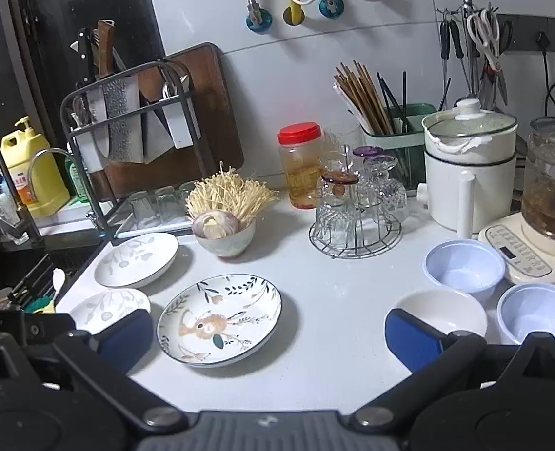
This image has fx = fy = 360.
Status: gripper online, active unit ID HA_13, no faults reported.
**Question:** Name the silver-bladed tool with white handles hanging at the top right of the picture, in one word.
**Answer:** Scissors

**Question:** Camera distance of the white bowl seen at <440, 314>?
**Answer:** I'd say 408 mm.

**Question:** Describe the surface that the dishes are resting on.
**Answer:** The dishes are resting on a smooth white countertop.

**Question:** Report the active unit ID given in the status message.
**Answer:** The active unit ID is HA_13.

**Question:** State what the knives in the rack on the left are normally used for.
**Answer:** They are normally used for cutting and chopping food.

